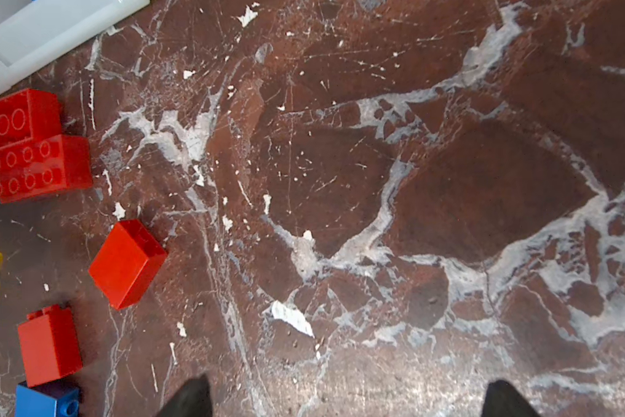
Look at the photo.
Reading the photo row by row from the top, which of the edge-on red brick at (128, 261) or the blue brick at (46, 405) would you reach first?
The edge-on red brick
After a vertical flip of this frame, where would the blue brick at (46, 405) appear: right or left?
Left
